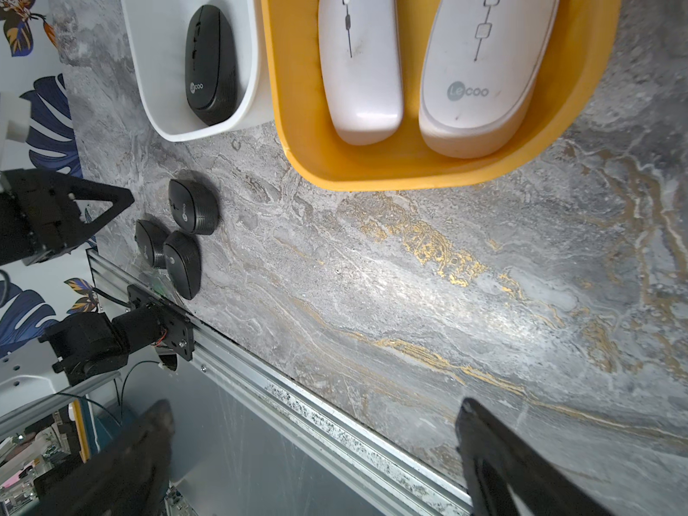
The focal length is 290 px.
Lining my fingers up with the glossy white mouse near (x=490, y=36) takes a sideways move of 8.4 centimetres right.
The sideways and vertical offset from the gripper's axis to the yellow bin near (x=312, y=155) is 0.6 centimetres left and 5.6 centimetres up.
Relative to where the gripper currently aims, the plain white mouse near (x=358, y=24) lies 2.3 centimetres right and 12.7 centimetres up.
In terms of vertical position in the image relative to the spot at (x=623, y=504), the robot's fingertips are further up.
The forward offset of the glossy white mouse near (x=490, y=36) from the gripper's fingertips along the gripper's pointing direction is 11.2 centimetres.
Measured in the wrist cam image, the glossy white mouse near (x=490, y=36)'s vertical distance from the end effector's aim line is 11.4 centimetres up.
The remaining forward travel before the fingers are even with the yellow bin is 13.9 centimetres.
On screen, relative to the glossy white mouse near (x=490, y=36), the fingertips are lower.
